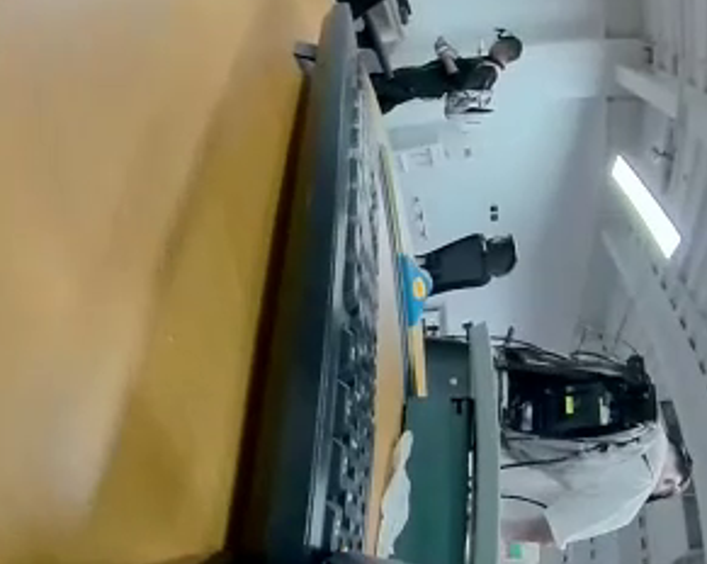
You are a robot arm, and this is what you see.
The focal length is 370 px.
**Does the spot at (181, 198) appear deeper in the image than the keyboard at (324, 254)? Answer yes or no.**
no

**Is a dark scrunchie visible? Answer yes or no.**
no

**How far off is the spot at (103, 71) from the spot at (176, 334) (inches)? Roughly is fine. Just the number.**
3

